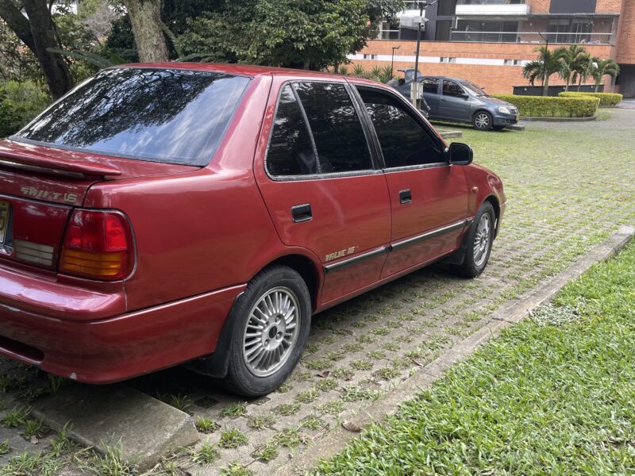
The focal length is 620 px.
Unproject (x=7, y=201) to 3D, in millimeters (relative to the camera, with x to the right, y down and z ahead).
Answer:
(-1403, -167, 2811)

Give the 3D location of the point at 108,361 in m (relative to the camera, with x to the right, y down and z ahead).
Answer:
(-0.89, 0.52, 2.63)

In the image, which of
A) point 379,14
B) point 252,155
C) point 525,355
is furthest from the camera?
point 379,14

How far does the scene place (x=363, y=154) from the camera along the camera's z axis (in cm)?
416

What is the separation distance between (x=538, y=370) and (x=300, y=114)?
2.06 m

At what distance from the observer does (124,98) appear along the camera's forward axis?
3.59 m

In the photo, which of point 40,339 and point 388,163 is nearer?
point 40,339

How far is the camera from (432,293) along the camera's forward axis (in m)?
5.45

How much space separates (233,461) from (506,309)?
2827mm

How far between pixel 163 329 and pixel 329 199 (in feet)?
4.51

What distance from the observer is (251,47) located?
1551cm

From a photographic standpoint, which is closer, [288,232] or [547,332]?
[288,232]

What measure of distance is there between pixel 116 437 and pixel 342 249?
1716 mm

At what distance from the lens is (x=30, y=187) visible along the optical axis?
2.73 metres

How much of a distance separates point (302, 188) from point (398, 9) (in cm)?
1928

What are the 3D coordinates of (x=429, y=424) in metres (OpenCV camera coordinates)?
(0.55, 0.91, 3.02)

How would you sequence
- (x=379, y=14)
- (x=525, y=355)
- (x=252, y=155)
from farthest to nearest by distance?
(x=379, y=14)
(x=525, y=355)
(x=252, y=155)

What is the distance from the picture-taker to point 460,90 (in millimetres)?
21359

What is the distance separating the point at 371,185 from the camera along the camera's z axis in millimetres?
4129

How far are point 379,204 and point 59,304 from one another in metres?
2.24

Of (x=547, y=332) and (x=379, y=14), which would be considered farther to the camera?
(x=379, y=14)

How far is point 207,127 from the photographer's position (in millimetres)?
3256

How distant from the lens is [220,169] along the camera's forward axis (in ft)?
10.0
